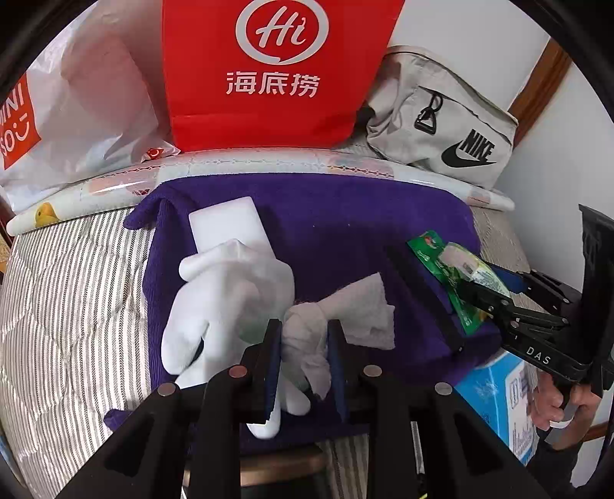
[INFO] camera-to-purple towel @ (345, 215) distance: 231 mm
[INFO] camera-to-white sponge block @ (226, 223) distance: 159 mm
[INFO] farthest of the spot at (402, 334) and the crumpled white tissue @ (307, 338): The spot at (402, 334)
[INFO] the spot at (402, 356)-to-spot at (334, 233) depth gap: 43 mm
